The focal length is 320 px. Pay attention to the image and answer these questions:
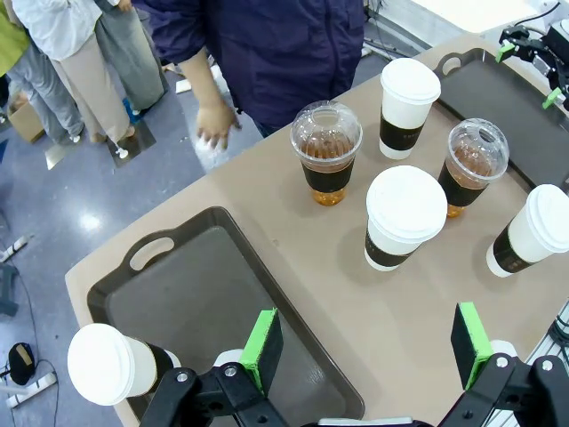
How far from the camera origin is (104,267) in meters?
0.509

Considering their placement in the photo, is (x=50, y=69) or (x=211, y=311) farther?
(x=50, y=69)

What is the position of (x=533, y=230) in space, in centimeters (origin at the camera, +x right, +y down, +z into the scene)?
(29.4, 1.5, 29.9)

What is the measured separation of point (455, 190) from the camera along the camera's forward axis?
15.92 inches

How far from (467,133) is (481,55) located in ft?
1.634

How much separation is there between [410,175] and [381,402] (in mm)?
302

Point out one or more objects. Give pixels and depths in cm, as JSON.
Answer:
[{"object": "person", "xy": [267, 62], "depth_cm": 57.8}]

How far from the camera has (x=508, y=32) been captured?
0.328 metres

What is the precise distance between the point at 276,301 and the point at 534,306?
425 millimetres

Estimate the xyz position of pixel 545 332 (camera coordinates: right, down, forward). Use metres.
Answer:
(0.423, 0.185, 0.373)

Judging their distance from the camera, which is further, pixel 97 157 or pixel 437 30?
pixel 97 157

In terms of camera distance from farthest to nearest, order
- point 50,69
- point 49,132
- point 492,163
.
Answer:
point 49,132, point 50,69, point 492,163

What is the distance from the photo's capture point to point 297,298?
0.458 metres

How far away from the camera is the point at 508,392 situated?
70 mm

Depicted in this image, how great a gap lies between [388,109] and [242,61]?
0.317 meters

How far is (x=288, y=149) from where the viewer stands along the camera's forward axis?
0.576m

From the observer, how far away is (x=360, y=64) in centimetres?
199.4

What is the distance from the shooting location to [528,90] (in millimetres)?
585
